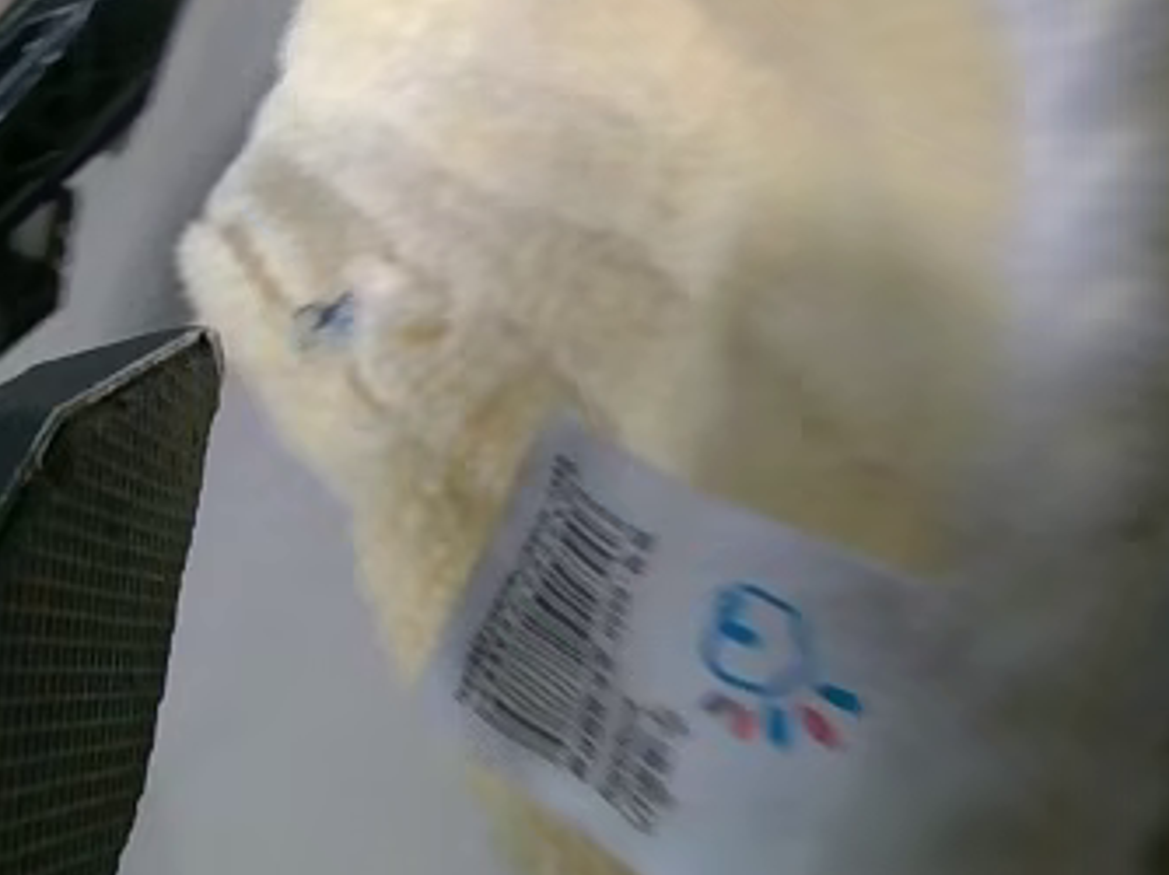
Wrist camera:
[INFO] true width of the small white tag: 2.4 cm
